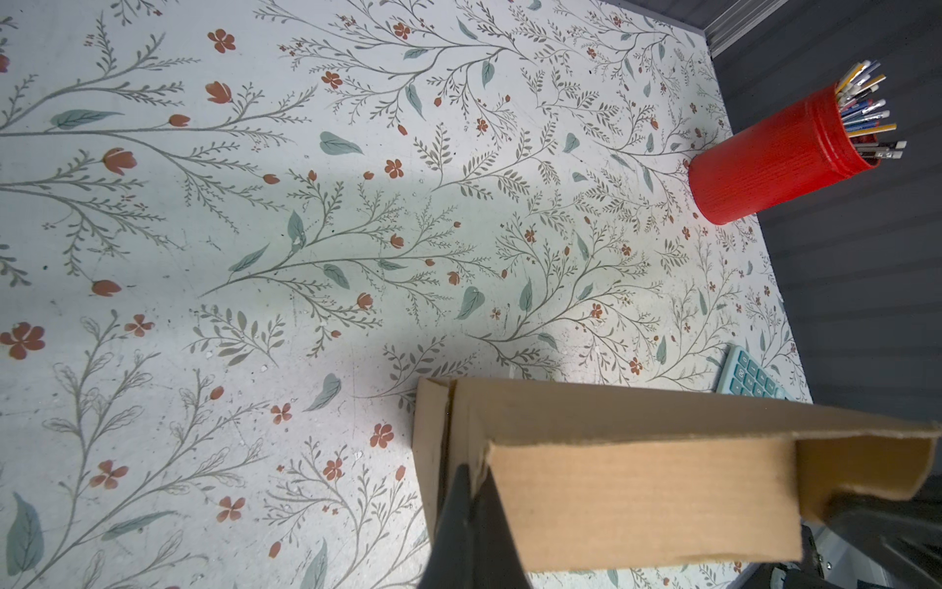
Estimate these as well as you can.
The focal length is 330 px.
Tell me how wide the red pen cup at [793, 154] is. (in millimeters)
97 mm or so.
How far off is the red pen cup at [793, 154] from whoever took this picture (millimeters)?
Its depth is about 377 mm.
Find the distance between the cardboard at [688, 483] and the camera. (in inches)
Approximately 4.8 in.
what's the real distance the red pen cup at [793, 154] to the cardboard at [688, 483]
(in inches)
My estimate is 17.4 in.
